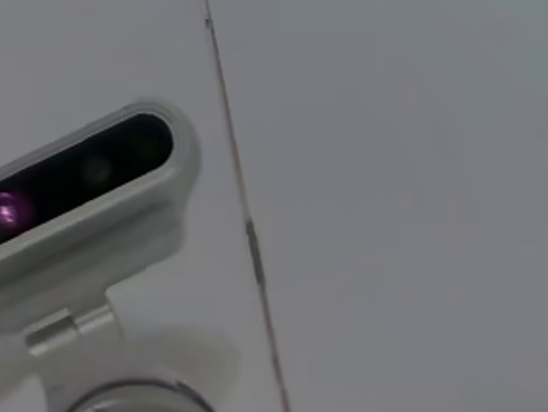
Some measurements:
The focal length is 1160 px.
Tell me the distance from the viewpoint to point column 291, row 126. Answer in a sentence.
The range from the camera to point column 291, row 126 is 0.743 metres.
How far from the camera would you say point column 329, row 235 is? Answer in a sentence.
The distance from the camera to point column 329, row 235 is 0.760 metres.
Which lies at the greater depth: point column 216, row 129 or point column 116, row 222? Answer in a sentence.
Of point column 216, row 129 and point column 116, row 222, the one sitting further away is point column 216, row 129.
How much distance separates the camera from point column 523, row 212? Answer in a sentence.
Relative to the camera, point column 523, row 212 sits at a depth of 0.776 metres.
